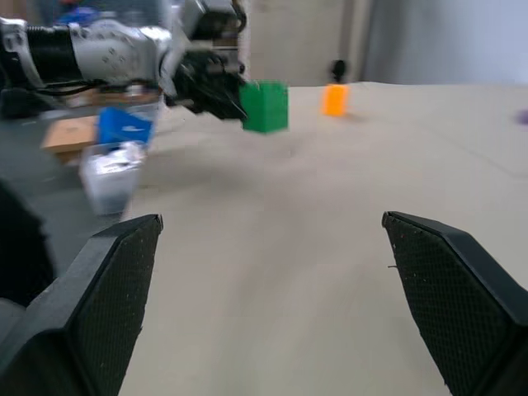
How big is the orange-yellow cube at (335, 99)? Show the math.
Actual span ≈ 4.9 cm
Opposite edges: (333, 116), (337, 84)
Span in the image = √((337 - 333)² + (116 - 84)²) = 32 px
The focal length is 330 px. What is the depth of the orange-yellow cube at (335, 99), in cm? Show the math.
Distance = focal length · actual span / span in the image = 330 · 4.9 / 32 = 50.5 cm
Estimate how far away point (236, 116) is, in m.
0.342
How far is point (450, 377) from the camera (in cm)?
7.1
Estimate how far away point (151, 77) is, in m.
0.359
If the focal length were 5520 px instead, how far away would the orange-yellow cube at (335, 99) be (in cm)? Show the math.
Distance = focal length · actual span / span in the image = 5520 · 4.9 / 32 = 845.3 cm
